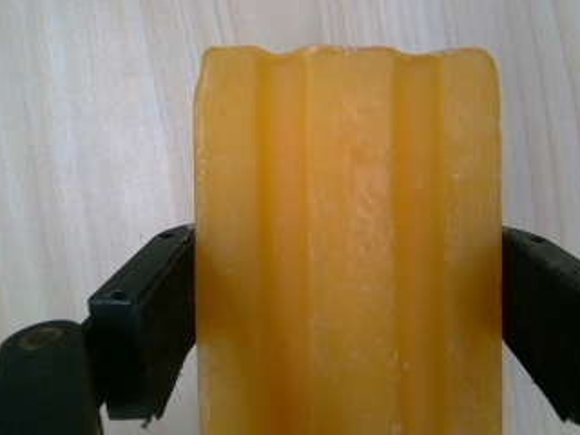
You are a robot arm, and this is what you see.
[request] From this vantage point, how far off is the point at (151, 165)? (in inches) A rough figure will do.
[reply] Close to 7 inches.
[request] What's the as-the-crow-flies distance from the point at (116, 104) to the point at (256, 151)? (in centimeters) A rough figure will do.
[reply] My estimate is 13 centimeters.
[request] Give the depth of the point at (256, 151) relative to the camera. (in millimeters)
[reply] That's 77 millimeters.
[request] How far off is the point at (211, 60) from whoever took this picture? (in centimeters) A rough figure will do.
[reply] Its depth is about 8 centimeters.
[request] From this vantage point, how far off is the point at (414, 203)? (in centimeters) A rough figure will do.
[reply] That's 8 centimeters.
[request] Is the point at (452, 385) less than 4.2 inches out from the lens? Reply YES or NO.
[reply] YES
